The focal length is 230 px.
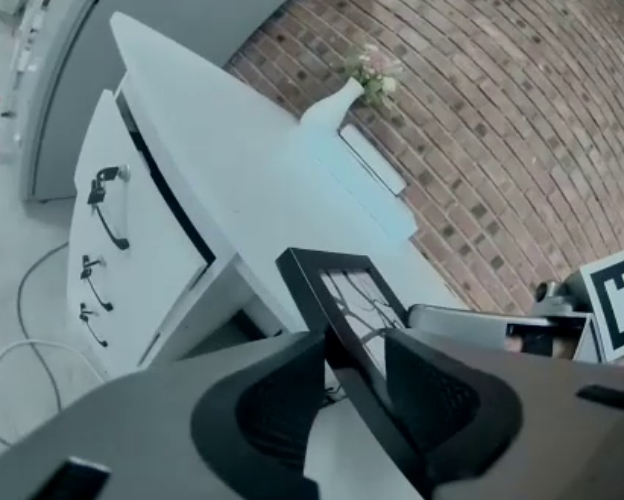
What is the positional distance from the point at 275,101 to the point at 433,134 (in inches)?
21.94

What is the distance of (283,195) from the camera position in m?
0.24

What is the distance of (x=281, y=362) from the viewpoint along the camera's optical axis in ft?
0.28

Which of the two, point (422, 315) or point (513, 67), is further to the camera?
point (513, 67)

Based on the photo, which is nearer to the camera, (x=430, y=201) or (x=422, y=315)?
(x=422, y=315)

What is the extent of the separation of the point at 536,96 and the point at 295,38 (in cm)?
87.2

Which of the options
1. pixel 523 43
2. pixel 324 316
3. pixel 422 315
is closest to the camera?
pixel 324 316

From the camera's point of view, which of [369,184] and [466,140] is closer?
[369,184]

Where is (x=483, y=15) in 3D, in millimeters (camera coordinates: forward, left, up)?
(376, -536, 767)

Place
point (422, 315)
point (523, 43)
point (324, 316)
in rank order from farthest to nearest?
1. point (523, 43)
2. point (422, 315)
3. point (324, 316)

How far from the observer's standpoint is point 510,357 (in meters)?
0.06

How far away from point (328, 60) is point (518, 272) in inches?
38.75

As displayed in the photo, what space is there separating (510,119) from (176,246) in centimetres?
87.7

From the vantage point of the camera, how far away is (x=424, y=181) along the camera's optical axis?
0.62m

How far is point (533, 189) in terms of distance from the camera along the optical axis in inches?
19.65

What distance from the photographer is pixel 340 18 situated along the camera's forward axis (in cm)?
55.2

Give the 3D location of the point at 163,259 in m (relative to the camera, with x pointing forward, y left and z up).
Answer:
(0.253, 0.170, -0.015)

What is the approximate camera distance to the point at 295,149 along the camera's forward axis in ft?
1.31

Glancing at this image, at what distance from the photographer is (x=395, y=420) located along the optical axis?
3.52 inches

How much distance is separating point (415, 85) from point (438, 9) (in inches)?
12.47

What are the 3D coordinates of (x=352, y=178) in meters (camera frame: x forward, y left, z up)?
(0.459, -0.084, 0.150)

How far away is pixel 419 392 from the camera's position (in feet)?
0.25

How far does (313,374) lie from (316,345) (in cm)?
1.5
